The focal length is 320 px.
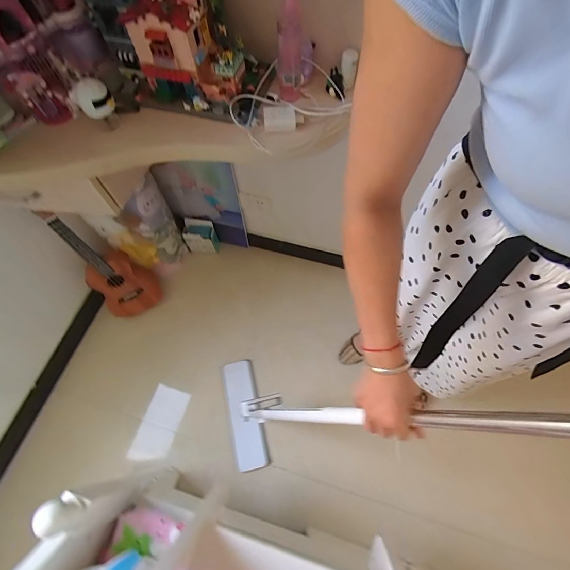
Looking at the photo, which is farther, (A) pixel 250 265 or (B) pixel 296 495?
(A) pixel 250 265

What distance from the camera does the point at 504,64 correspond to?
0.182 metres

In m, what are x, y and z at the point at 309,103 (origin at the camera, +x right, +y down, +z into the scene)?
(0.051, -0.376, 0.670)

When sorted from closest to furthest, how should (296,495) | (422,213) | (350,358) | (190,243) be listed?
1. (422,213)
2. (296,495)
3. (350,358)
4. (190,243)

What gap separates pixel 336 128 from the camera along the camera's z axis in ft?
2.052

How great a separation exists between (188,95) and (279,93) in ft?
0.606

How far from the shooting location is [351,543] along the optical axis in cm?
94.0

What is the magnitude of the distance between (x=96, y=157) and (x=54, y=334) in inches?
32.63

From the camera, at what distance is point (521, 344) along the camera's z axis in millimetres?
510

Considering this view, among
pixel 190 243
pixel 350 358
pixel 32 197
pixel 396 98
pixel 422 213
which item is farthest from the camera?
pixel 190 243

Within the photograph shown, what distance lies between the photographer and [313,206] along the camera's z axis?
1.187 meters

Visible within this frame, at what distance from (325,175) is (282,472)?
39.13 inches

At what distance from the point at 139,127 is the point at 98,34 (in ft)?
0.705

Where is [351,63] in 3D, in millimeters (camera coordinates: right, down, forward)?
(129, -431, 628)

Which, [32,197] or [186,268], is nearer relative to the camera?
[32,197]

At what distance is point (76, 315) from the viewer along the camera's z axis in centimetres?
118.6

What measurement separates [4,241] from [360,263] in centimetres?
103.0

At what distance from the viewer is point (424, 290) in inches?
22.73

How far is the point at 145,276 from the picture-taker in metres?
1.214

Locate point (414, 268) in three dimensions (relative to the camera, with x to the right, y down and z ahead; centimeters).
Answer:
(22.5, -2.8, 56.3)

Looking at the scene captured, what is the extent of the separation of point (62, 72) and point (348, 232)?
2.233 ft

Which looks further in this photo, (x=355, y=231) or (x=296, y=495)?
(x=296, y=495)

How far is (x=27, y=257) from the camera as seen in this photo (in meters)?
0.985
